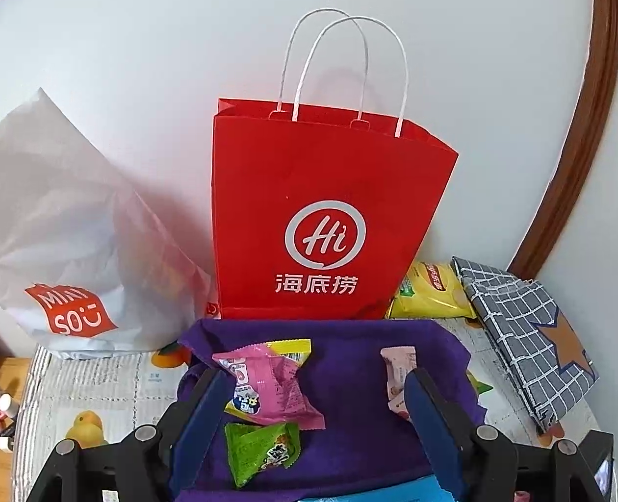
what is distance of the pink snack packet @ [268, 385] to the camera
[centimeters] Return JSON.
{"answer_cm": 25.3}
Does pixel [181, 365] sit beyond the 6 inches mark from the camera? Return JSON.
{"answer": true}
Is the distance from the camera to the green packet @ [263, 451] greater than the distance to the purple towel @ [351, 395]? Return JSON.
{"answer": false}
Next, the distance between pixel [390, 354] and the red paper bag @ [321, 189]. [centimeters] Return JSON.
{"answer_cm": 21.8}
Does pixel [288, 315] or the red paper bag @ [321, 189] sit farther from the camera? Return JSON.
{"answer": "pixel [288, 315]"}
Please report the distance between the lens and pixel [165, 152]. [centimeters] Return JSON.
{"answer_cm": 32.8}
